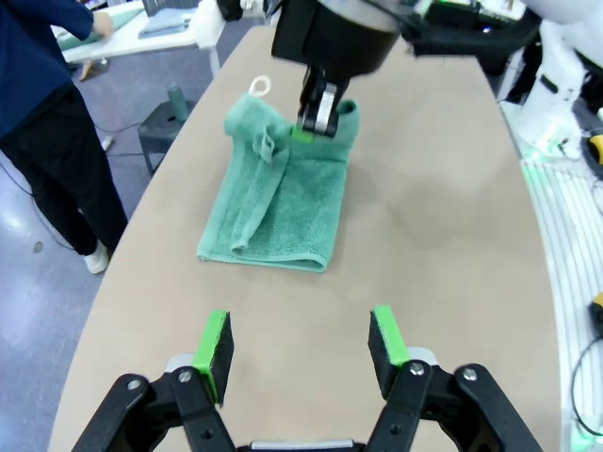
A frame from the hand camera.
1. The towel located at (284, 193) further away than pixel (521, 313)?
yes
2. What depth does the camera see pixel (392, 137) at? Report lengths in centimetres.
Depth: 53.1 cm.
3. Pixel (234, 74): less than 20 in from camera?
no
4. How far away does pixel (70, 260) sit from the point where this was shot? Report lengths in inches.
Looks like 57.6 in.
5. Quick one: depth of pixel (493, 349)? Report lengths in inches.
Approximately 13.1 in.
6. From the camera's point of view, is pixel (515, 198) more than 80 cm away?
no
